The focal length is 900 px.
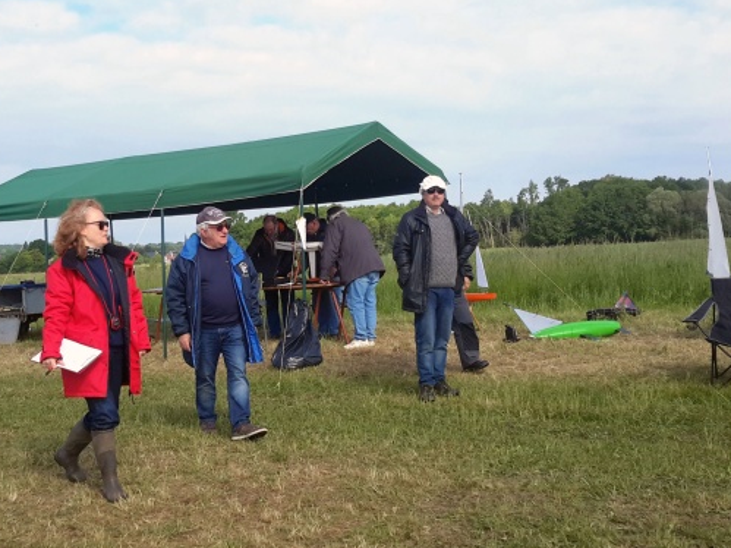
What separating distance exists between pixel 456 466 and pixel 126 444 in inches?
81.4

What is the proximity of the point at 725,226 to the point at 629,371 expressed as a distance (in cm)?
2385

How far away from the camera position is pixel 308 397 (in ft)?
23.1

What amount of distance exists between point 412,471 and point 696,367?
13.0 feet

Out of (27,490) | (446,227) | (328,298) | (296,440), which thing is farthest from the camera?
(328,298)

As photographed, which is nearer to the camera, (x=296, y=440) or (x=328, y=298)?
(x=296, y=440)

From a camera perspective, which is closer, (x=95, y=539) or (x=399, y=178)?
(x=95, y=539)

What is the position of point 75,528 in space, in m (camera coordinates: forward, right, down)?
(3.96, -1.30, 1.14)

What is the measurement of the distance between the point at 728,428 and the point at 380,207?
2796 centimetres

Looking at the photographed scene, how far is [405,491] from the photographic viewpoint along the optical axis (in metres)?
4.37

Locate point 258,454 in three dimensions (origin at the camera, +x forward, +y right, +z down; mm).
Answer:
(5163, -614, 1038)

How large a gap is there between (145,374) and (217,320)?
11.5 feet

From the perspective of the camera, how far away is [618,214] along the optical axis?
32278 mm

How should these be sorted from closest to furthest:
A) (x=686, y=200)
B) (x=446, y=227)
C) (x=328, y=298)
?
1. (x=446, y=227)
2. (x=328, y=298)
3. (x=686, y=200)

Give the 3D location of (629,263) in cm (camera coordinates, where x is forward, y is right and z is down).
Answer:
(1518, 427, -18)

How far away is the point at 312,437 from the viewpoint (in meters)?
5.57

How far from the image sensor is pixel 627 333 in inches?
400

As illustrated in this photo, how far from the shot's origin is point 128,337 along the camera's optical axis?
442 centimetres

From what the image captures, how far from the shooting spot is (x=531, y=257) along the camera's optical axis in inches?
678

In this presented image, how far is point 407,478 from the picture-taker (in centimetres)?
458

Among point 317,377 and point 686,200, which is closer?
point 317,377

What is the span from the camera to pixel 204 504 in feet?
13.9

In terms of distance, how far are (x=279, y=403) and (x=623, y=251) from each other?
11.7 metres
